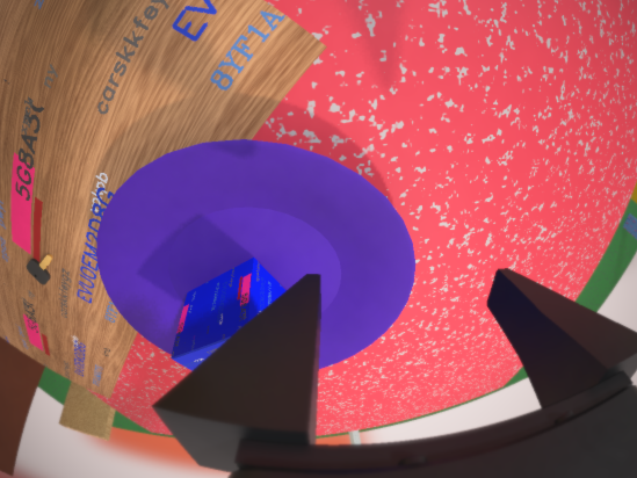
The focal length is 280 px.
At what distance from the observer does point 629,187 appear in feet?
0.63

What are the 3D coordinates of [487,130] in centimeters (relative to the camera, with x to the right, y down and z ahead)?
(10.6, -6.6, 14.6)

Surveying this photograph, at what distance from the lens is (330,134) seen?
14.2cm

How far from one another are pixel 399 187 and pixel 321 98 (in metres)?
0.07

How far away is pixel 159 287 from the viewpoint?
0.18 meters

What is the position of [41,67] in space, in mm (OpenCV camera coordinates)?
(-163, -96, 86)

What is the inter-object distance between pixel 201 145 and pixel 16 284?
0.976ft

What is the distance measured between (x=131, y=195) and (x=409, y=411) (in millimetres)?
557

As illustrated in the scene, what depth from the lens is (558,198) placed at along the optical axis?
0.19 meters

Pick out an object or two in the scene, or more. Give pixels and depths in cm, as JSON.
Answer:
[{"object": "key", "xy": [40, 269], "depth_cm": 16.8}, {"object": "box", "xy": [222, 310], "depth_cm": 15.7}, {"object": "plate", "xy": [265, 221], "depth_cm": 16.5}]

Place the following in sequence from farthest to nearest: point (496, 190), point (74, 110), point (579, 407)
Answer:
1. point (496, 190)
2. point (74, 110)
3. point (579, 407)

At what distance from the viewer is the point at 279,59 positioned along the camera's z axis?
0.378 feet

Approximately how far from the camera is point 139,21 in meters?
0.09

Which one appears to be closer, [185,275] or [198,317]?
[198,317]

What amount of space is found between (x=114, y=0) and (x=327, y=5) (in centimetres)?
11.0

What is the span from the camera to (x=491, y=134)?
0.15 metres

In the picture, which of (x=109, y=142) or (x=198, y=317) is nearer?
(x=109, y=142)

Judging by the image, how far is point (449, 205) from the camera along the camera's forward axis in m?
0.18
